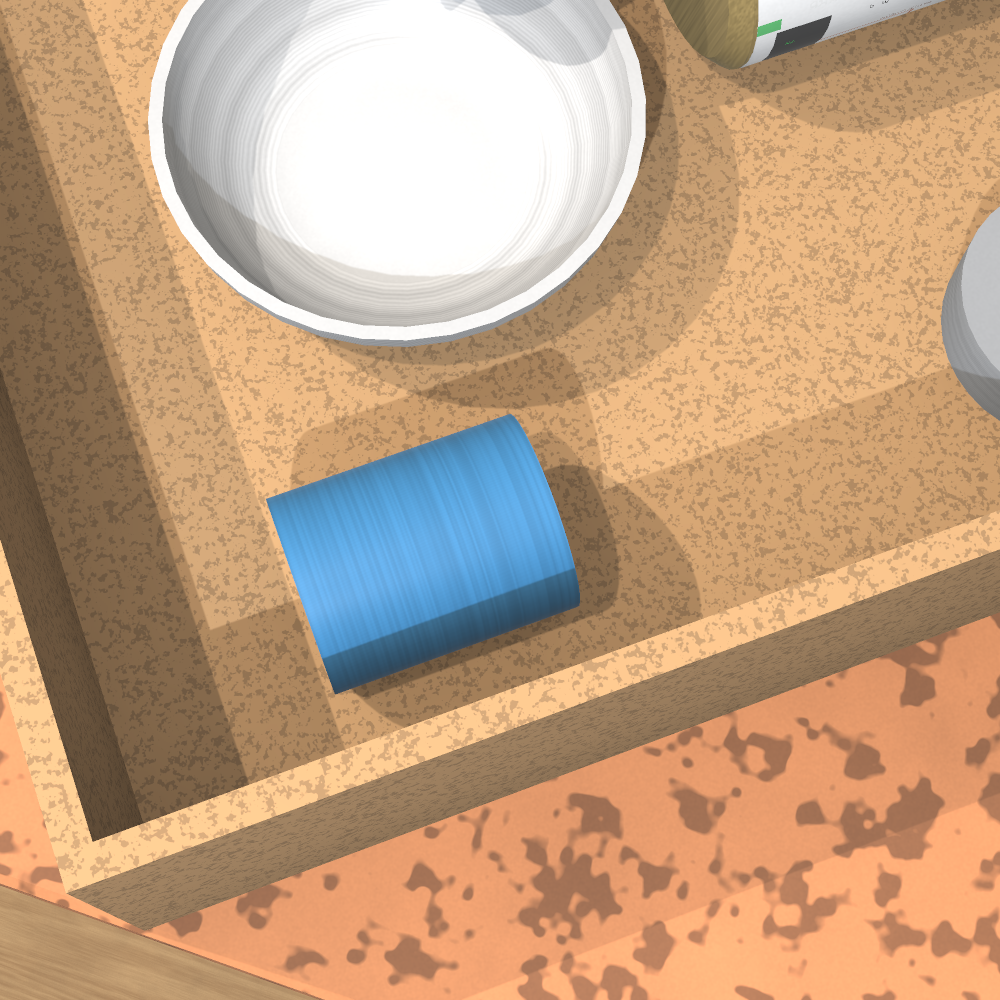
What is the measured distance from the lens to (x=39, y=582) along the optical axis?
35.9 cm

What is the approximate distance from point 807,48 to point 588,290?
3.19 inches

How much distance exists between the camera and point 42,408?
41.3cm

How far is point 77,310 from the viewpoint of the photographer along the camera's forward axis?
420mm

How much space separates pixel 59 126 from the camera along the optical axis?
43.4 centimetres

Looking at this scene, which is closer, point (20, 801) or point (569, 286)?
point (20, 801)

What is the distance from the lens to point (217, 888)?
1.199 feet

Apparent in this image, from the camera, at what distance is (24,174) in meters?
0.430

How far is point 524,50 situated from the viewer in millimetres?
430

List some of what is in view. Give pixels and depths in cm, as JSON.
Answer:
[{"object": "bowl", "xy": [396, 155], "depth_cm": 42.8}]

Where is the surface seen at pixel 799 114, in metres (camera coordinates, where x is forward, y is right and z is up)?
(0.436, 0.069, 0.089)

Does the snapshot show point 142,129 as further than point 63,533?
Yes

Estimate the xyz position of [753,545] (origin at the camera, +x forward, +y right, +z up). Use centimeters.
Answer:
(40.5, 5.5, -1.0)

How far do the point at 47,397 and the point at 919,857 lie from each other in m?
0.211

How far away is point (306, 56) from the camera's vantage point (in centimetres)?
43.2

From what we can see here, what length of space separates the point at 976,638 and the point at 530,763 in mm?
106

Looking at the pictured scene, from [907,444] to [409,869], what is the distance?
142mm
